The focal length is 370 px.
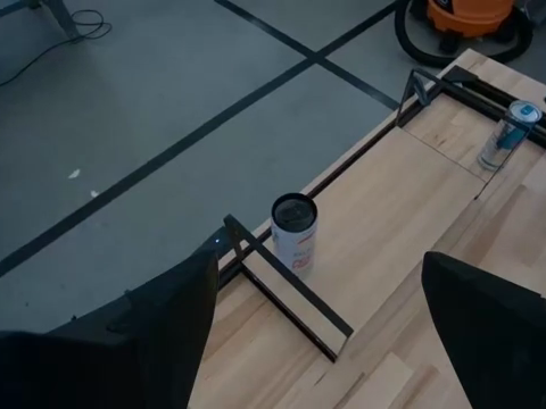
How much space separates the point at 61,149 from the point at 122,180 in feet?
1.306

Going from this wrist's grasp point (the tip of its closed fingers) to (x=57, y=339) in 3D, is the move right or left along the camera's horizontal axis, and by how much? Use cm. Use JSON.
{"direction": "left", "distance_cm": 4.3}

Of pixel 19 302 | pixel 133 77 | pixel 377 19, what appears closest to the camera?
pixel 19 302

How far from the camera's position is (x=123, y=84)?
2163mm

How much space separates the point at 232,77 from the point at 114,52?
2.563 feet

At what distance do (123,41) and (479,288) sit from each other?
2.719 meters

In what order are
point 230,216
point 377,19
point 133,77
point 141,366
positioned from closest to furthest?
point 141,366 < point 230,216 < point 133,77 < point 377,19

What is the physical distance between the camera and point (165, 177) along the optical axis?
1.785 meters

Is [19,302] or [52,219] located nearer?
[19,302]

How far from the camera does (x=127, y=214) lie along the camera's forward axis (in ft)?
5.517

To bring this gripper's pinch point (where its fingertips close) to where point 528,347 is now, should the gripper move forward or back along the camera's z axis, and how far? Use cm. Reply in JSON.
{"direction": "back", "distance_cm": 4.4}

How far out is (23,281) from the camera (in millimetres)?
1534

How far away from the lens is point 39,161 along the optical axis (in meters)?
1.872

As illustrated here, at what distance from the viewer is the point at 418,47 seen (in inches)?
87.69

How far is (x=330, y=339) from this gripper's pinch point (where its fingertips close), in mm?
432

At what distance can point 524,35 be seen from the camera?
2.143 m

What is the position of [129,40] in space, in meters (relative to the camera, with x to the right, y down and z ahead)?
(-0.907, -1.041, 2.391)

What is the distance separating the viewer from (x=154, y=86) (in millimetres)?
2144

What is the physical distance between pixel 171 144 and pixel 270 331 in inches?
59.74

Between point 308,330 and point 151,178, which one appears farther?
point 151,178

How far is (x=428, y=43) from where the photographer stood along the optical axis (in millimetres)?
2245

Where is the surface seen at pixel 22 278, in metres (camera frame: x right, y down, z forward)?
(-1.008, 0.301, 1.537)

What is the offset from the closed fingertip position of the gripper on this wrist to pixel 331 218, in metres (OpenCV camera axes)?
(0.080, 0.003, 0.496)

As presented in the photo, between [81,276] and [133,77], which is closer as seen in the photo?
[81,276]

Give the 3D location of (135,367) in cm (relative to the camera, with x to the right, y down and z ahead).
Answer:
(-2.2, 2.7, 6.1)

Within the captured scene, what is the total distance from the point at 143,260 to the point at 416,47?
1988mm

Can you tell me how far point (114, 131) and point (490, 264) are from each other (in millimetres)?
1875
